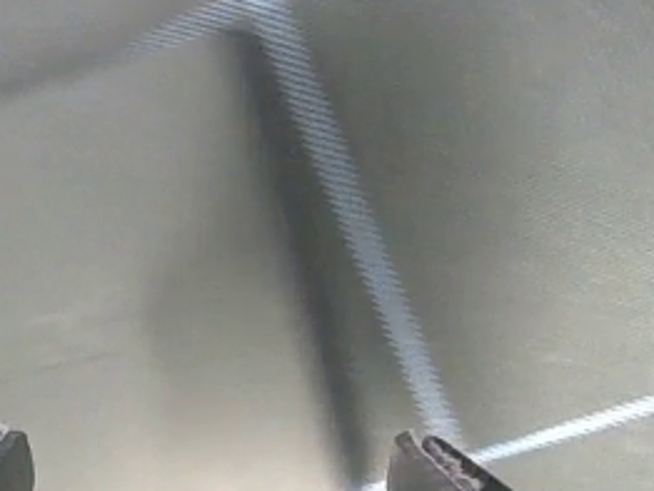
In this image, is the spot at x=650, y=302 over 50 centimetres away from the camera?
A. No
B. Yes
A
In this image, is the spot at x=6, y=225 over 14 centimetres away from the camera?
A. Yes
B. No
A
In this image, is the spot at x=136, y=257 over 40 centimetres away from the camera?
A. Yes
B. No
B
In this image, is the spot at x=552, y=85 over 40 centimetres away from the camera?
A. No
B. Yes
A
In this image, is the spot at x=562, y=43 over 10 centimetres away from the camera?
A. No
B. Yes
B
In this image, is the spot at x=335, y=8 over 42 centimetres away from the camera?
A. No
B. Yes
A
